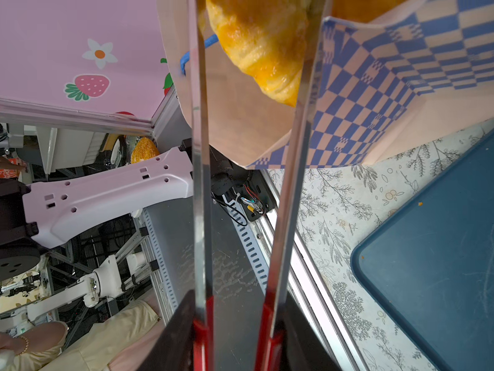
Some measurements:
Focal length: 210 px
- The dark blue tray at 444,265 never gets reached by a sideways scan starting at the image centre if the scan goes which way, left or right?
= left
- Between saying the paper bag at 423,72 is on the photo's right and saying it is on the photo's left, which is accurate, the first or the second?
= the first
